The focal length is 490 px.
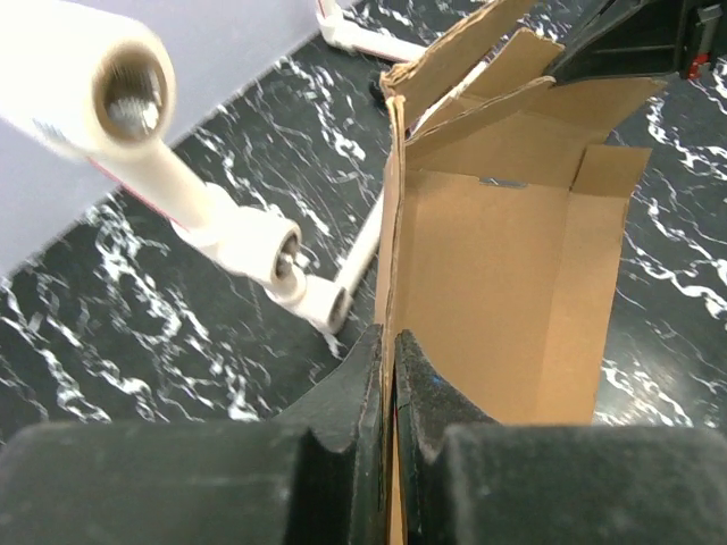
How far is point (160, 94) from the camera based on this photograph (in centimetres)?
15.6

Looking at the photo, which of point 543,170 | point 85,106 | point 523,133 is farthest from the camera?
point 543,170

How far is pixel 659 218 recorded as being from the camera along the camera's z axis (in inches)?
21.88

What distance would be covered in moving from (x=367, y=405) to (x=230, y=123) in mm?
664

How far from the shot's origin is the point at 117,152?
148mm

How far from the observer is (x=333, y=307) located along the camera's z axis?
0.42 meters

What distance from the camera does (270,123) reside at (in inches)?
26.55

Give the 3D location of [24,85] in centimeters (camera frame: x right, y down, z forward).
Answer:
(-8.9, -4.9, 13.5)

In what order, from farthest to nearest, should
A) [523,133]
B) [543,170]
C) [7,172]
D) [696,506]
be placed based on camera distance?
1. [7,172]
2. [543,170]
3. [523,133]
4. [696,506]

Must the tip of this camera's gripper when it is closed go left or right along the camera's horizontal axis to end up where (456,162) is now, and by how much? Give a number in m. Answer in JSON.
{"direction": "right", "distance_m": 0.064}

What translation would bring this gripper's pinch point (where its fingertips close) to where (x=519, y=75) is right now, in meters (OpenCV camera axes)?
(0.096, -0.151, 0.172)

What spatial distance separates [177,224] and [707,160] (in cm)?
61.3

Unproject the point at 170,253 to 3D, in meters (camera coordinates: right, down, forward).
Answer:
(-0.241, -0.023, 0.635)

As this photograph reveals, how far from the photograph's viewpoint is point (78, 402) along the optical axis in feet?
1.95

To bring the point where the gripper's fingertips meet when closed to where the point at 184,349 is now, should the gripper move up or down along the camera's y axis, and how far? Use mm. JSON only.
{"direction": "down", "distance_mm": 72}

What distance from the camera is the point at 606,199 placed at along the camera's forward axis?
1.346ft

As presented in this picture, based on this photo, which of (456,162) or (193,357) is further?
(193,357)

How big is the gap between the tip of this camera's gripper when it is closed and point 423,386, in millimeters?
55

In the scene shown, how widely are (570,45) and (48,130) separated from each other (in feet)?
0.95

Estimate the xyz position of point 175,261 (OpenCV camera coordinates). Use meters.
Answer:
(-0.233, -0.013, 0.631)

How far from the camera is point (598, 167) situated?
1.294ft

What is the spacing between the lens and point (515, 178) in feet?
1.30

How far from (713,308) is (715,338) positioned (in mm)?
35

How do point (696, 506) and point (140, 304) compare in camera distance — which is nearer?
point (696, 506)

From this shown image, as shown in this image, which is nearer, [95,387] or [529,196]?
[529,196]

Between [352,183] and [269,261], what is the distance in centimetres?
37.1

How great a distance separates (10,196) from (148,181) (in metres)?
0.50
